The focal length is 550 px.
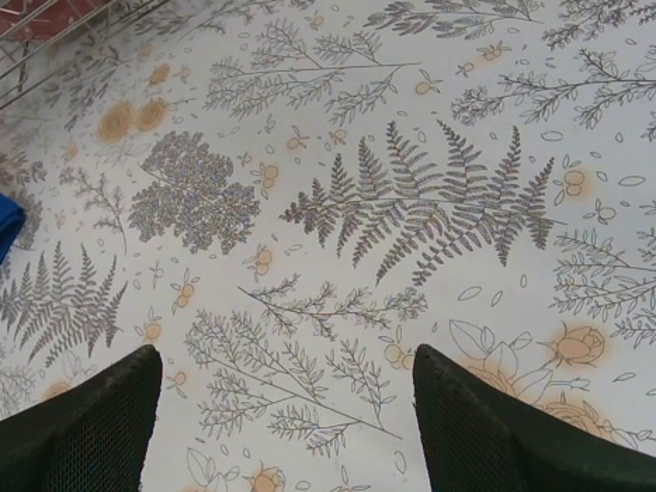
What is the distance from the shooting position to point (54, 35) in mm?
523

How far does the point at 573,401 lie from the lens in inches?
9.66

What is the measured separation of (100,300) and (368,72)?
0.810ft

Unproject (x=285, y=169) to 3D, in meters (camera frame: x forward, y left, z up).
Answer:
(0.363, 0.028, 0.049)

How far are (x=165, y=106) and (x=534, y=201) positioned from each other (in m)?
0.29

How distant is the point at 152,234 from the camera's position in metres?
0.40

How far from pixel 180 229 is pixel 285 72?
0.436 feet

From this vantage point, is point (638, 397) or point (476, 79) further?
point (476, 79)

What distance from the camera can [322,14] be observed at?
39.9 centimetres

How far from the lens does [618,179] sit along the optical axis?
27.3 cm

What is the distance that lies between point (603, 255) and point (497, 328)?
5.8 cm

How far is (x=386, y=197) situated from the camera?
12.74 inches

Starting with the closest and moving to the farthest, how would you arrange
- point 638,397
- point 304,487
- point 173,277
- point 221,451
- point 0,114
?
1. point 638,397
2. point 304,487
3. point 221,451
4. point 173,277
5. point 0,114

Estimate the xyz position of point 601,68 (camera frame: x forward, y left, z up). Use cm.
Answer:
(29.7, -13.9, 9.0)

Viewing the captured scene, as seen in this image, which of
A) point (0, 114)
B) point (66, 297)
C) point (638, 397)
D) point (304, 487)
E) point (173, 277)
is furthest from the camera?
point (0, 114)

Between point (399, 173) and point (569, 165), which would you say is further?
point (399, 173)

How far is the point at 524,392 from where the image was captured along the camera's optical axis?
0.26 m

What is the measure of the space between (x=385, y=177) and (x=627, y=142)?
12.2cm

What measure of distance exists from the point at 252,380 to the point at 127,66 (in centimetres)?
31.6

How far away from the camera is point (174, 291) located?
36.7cm

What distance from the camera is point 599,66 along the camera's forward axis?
0.30 m

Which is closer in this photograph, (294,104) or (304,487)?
(304,487)

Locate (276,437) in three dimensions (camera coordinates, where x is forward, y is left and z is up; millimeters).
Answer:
(298, 29, -106)
